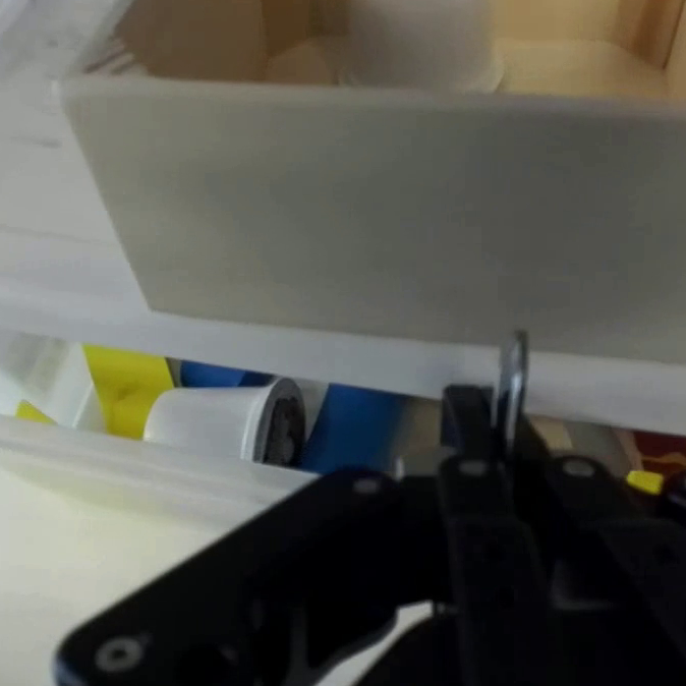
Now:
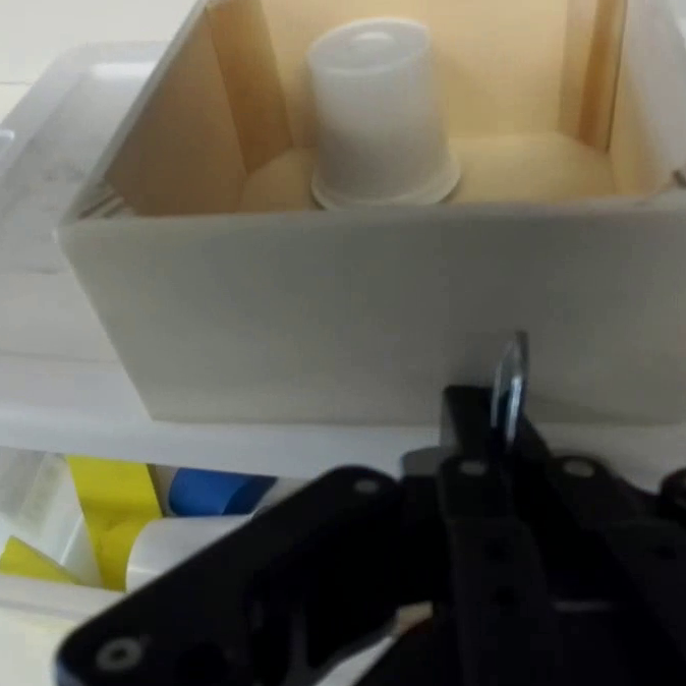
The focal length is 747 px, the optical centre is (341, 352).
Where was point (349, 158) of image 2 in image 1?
[385, 42]
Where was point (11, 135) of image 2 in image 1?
out of view
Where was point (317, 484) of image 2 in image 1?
on the gripper
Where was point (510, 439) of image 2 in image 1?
on the gripper
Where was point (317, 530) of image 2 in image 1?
on the gripper
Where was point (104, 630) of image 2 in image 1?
on the gripper
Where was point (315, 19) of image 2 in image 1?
out of view
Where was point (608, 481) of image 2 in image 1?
on the gripper
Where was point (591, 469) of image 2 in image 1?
on the gripper
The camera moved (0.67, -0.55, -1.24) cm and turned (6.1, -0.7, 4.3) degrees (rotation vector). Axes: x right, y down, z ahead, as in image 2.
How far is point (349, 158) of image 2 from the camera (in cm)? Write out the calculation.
Same point in image 1: (385, 42)
Lens distortion: small
Without the rotation = (385, 42) rotated by (-6.1, 0.7, -4.3) degrees = (373, 129)
Parallax in y = 129 − 158 = -29 px
Pixels from centre = 129 − 352 = -223 px
Depth = (focal length × move down − pixels from centre × move ahead) ÷ parallax = (747 × (-0.55) − (-223) × (-1.24)) ÷ (-29) = (-410.85 − 276.52) ÷ (-29) = -687.37 ÷ (-29) = 23.7 cm
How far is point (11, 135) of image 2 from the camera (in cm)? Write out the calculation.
Same point in image 1: out of view, so can't triangulate
Depth ≈ 30.2 cm
